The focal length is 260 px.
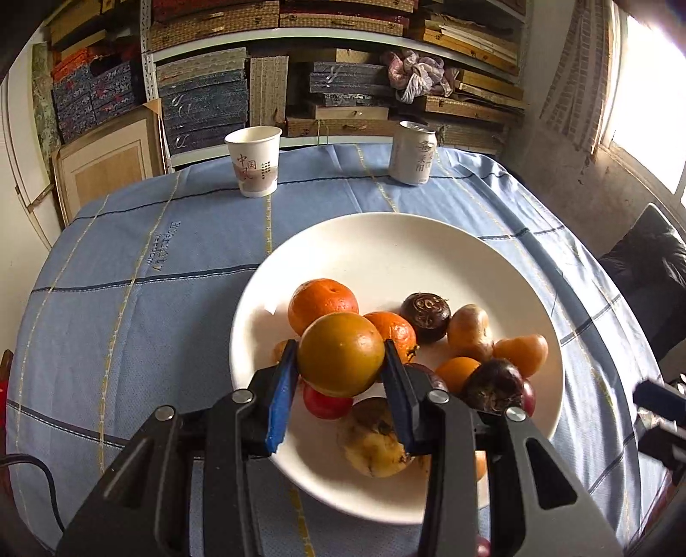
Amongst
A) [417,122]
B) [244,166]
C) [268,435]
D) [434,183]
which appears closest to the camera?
[268,435]

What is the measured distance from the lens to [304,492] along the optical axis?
12.2cm

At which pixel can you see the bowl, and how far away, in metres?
[428, 253], 0.247 metres

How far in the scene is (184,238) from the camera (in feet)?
0.86

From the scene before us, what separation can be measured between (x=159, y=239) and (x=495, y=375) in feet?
1.13

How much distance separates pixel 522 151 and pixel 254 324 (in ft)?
5.74

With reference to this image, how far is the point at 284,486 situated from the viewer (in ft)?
0.41

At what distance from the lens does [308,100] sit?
988 millimetres

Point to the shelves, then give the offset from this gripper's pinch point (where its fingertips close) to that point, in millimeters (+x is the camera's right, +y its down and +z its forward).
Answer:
[335, 86], offset (-19, -884, 781)

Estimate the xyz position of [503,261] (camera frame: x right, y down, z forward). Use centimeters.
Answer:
(15.9, -2.1, 22.0)

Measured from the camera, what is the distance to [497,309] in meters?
0.21

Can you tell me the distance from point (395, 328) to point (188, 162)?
1.24m

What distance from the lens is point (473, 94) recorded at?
2.999ft

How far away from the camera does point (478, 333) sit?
0.516 feet

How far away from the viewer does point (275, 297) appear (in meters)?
0.19

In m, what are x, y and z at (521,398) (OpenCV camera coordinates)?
(0.099, 0.063, 0.109)

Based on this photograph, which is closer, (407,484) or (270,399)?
(270,399)

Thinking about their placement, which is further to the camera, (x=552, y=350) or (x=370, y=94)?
(x=370, y=94)

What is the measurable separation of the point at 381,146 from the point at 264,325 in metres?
0.41
